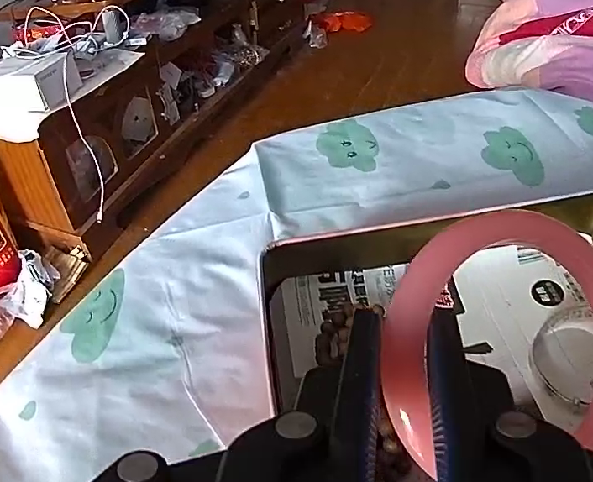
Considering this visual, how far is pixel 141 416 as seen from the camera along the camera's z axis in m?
0.221

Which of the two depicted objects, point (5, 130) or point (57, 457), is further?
point (5, 130)

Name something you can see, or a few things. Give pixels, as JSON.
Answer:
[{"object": "silver bangle", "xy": [591, 360]}, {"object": "pink bangle", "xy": [507, 335]}]

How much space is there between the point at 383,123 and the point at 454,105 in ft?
0.218

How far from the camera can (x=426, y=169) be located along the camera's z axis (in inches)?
13.57

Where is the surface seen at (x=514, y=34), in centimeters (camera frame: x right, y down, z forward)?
(40.1, -38.9, 85.3)

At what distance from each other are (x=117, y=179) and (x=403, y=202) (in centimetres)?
104.3

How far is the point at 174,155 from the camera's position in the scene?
1437mm

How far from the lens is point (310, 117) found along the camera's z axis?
1639 mm

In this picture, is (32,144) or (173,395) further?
(32,144)

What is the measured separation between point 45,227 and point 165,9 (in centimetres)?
67.9

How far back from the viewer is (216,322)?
0.264 m

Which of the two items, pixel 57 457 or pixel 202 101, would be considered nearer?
pixel 57 457

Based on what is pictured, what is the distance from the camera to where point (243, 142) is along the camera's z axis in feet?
5.088

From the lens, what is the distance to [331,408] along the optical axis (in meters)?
0.091

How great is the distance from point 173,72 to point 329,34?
3.463 feet

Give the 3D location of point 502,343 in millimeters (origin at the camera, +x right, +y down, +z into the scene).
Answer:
(100, 52, 238)

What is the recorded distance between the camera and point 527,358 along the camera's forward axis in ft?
0.751
